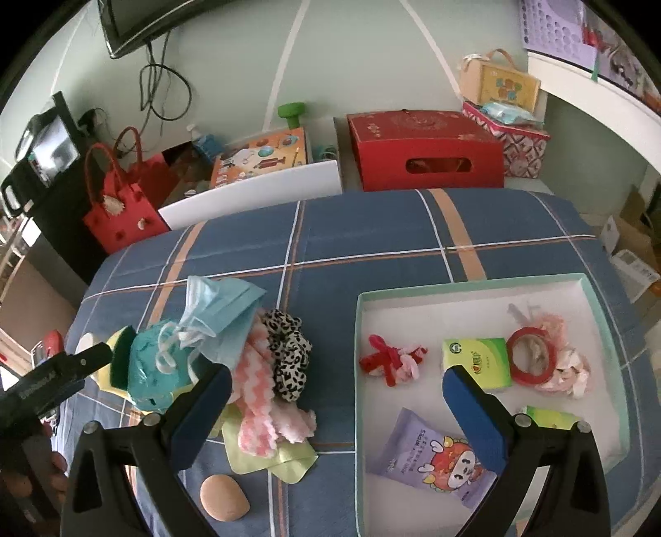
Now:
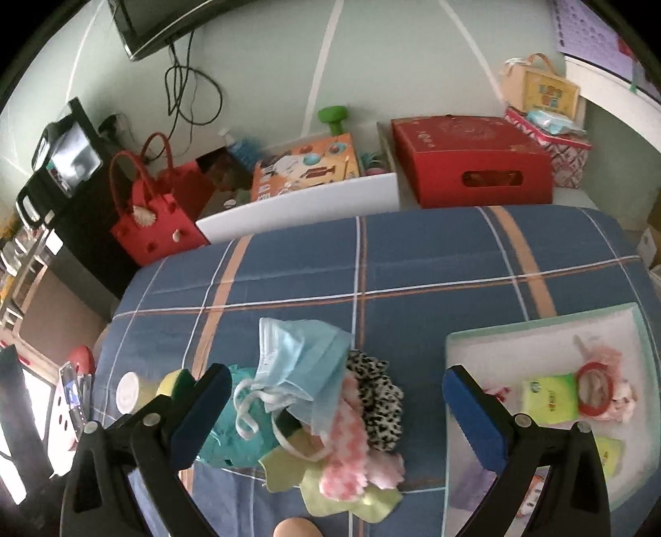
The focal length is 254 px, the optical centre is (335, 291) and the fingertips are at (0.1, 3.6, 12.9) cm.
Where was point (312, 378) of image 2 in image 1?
[218, 318]
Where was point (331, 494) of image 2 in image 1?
[247, 447]
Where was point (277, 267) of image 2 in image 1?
[223, 245]
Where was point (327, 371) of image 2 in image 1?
[233, 314]
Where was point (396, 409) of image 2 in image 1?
[297, 356]
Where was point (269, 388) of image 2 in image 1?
[185, 328]
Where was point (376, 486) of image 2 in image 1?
[287, 440]
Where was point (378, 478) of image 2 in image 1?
[286, 429]
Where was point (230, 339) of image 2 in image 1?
[177, 308]
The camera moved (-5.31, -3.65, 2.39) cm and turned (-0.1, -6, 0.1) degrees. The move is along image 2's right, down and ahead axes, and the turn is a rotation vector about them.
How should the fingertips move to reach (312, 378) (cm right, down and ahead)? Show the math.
Same point in image 1: (218, 318)
Lens distortion: too large to triangulate
Estimated depth ≈ 15.8 cm
Right of the camera ≈ -1.5 cm
Down from the camera ≈ 5.6 cm
Offset = (right, down, depth) - fingertips = (-1.5, 5.6, 15.8) - (0.1, 3.6, 12.9) = (-1.6, 2.0, 2.9) cm
Between the fingers? no
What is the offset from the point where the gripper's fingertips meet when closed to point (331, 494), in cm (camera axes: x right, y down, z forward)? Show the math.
Same point in image 1: (247, 447)
Lens distortion: too large to triangulate
Estimated depth ≈ 16.5 cm
Right of the camera ≈ -0.3 cm
Down from the camera ≈ 17.2 cm
Offset = (right, down, depth) - fingertips = (-0.3, 17.2, 16.5) - (0.1, 3.6, 12.9) = (-0.4, 13.6, 3.6) cm
Between the fingers? no
